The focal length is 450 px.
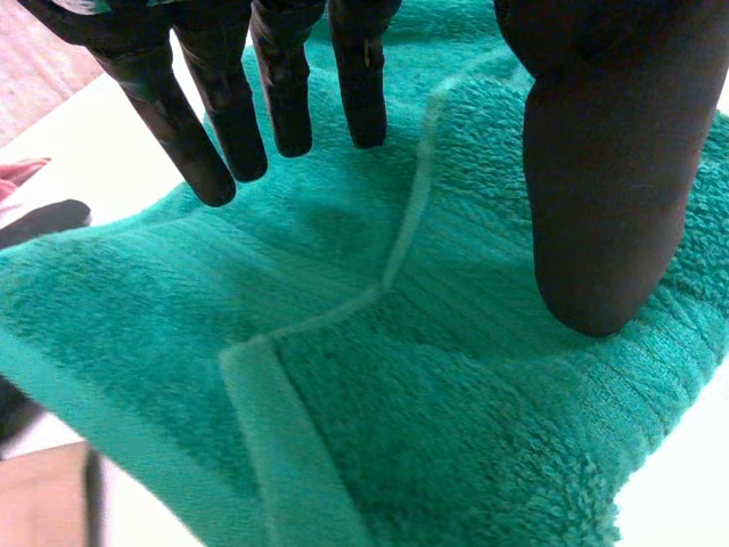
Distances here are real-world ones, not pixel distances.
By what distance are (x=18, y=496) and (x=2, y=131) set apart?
1.726 ft

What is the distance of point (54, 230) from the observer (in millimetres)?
271

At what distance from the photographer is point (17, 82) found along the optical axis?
19.77 inches

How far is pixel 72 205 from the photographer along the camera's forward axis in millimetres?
286

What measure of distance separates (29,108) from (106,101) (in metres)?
0.13

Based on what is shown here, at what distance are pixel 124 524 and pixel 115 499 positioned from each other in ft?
0.03

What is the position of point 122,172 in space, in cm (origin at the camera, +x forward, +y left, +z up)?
(32.3, 17.7, 7.6)

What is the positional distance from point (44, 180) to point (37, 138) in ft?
0.50

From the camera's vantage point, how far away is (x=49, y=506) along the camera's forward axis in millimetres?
142

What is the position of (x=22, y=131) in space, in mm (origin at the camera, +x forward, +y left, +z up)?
(517, 401, 170)

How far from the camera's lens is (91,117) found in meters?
0.45

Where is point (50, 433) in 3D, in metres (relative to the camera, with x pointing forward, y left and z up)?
(0.174, 0.124, -0.062)

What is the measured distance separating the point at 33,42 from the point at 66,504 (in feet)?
1.86

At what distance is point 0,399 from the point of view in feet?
0.59

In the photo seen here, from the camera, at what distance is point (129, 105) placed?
1.399 feet

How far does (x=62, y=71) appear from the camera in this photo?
0.53 metres

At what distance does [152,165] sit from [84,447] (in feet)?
0.69

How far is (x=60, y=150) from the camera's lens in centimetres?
41.3
